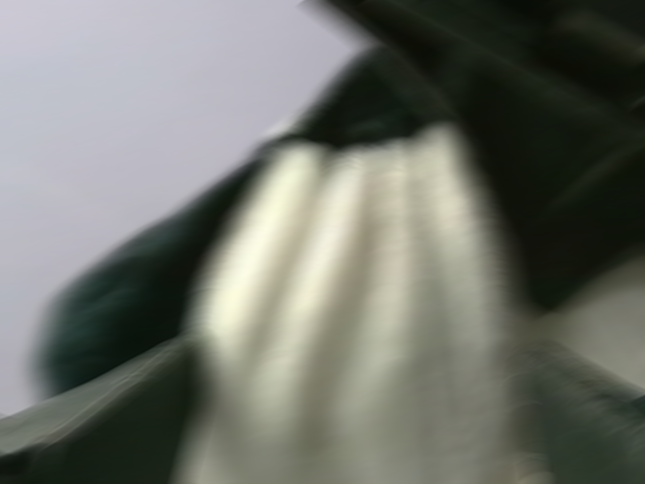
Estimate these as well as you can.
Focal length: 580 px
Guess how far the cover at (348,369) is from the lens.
approx. 14.2 centimeters
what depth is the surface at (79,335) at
approx. 16.6 centimeters
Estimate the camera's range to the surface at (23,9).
approx. 55.7 centimeters
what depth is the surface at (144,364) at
approx. 12.3 centimeters
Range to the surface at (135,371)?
approx. 11.7 centimeters
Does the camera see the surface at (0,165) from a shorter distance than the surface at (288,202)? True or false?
false
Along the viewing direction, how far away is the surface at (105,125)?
approx. 58.0 centimeters
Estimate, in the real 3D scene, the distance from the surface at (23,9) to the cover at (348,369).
approx. 55.4 centimeters
